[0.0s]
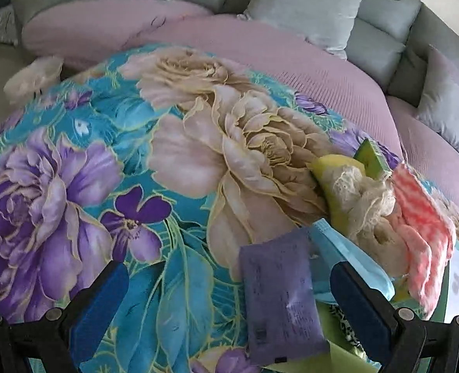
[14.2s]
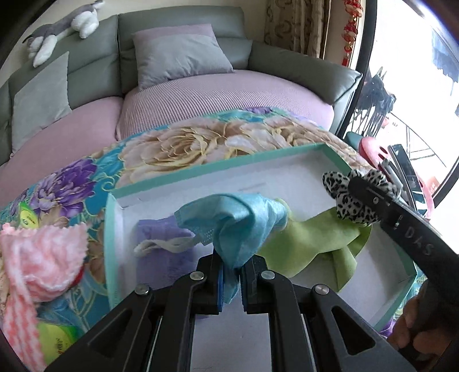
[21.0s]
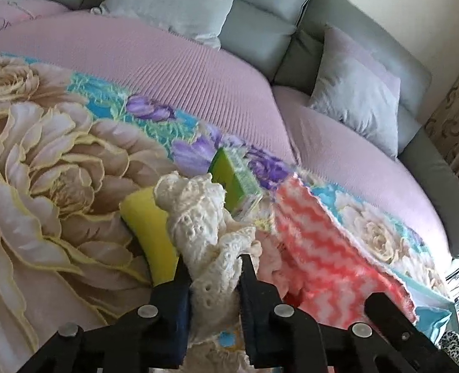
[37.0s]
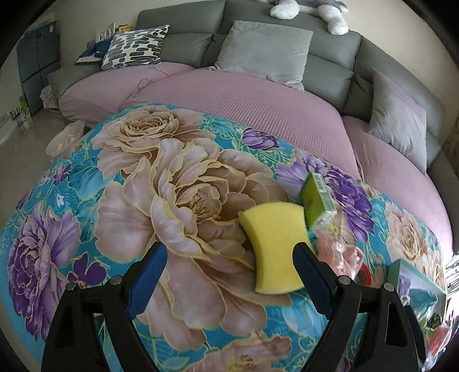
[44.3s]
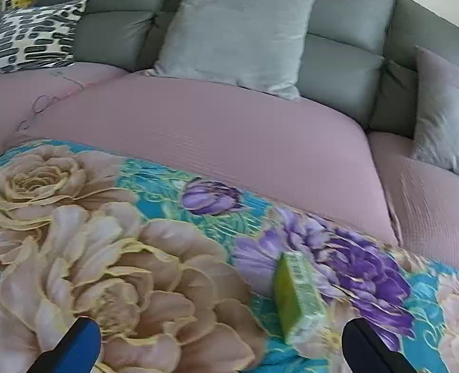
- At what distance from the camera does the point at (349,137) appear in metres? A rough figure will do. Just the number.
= 0.62
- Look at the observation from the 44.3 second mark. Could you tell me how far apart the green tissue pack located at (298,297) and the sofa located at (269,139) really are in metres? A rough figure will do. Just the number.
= 0.35
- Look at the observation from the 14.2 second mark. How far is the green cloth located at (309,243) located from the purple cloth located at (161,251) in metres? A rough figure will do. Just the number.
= 0.13
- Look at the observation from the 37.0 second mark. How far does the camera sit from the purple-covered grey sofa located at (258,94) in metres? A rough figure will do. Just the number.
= 0.46
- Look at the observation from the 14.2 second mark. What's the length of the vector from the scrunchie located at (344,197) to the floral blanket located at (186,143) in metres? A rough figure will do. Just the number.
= 0.23
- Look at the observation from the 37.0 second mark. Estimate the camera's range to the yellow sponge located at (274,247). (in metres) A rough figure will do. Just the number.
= 0.16
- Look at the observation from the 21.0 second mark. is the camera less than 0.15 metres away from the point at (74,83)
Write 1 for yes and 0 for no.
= 0
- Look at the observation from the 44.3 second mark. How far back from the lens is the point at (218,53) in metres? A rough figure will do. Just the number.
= 0.71
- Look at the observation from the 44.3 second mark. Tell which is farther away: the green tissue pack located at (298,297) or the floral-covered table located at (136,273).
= floral-covered table
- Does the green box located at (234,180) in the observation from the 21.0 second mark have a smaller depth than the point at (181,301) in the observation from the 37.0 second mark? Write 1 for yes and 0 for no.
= 0
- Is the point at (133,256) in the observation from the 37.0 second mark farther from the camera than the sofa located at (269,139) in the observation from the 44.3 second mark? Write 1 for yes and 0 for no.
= 0
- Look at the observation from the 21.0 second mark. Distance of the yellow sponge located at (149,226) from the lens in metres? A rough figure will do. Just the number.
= 0.17
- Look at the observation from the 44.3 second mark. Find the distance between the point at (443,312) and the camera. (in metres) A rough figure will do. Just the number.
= 0.25
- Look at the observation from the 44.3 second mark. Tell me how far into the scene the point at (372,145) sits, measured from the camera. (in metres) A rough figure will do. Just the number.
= 0.75
